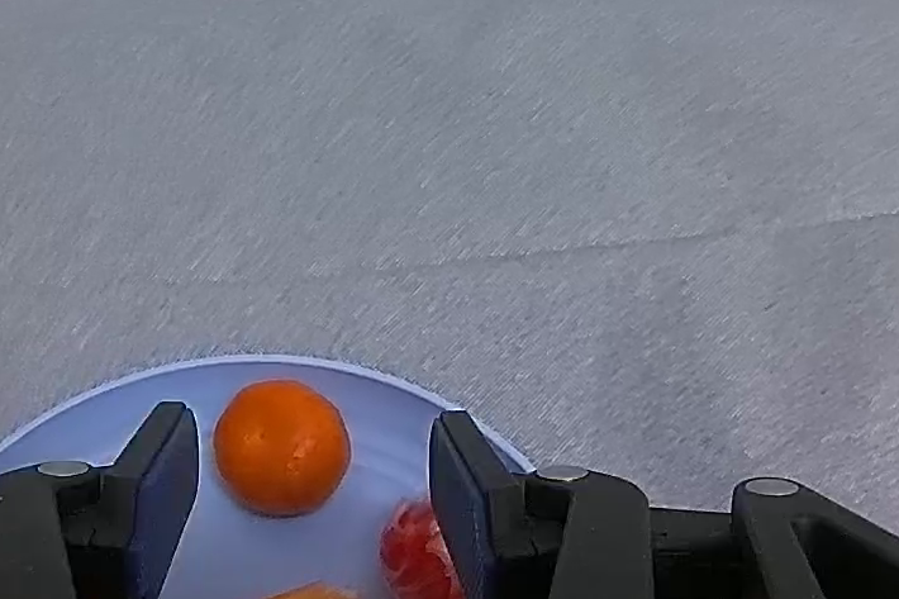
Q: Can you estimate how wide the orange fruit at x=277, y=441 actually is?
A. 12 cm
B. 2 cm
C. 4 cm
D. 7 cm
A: C. 4 cm
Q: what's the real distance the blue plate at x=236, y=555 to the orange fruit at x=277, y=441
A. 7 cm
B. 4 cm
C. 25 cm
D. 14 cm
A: B. 4 cm
